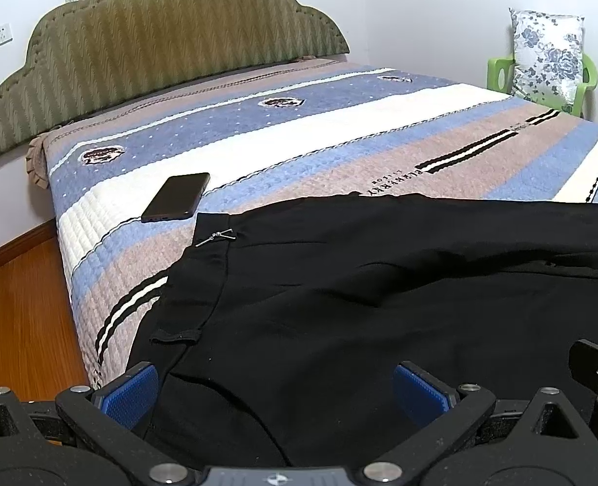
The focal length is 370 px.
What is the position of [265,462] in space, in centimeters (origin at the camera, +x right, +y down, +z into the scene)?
(-1.8, 12.6, 18.4)

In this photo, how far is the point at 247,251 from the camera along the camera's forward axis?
36.5cm

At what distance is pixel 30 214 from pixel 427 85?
5.817 ft

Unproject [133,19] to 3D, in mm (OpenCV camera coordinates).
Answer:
(-719, -1034, 1300)

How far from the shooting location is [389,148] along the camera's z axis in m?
0.66

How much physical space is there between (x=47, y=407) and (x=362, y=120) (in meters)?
0.86

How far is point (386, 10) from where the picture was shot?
202.9cm

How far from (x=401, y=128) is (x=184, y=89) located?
1144 mm

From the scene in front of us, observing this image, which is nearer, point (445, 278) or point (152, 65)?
point (445, 278)

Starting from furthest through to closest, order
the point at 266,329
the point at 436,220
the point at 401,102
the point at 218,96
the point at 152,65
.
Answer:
the point at 152,65
the point at 218,96
the point at 401,102
the point at 436,220
the point at 266,329

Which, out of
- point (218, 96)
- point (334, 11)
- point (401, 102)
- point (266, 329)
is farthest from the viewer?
point (334, 11)

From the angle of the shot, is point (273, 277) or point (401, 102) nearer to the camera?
point (273, 277)

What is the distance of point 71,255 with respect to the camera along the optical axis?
0.47 metres

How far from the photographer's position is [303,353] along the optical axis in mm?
238

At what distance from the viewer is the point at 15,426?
59 millimetres

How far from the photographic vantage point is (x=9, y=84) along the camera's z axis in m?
1.06

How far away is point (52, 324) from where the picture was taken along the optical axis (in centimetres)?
99.1

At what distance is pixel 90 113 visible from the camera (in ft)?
4.51

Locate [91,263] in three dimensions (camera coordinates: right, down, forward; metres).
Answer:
(-0.273, 0.022, 0.425)

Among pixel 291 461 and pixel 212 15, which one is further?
pixel 212 15

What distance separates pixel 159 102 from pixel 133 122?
272mm

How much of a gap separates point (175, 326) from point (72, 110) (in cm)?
153.0

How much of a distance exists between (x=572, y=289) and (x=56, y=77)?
1.77 metres
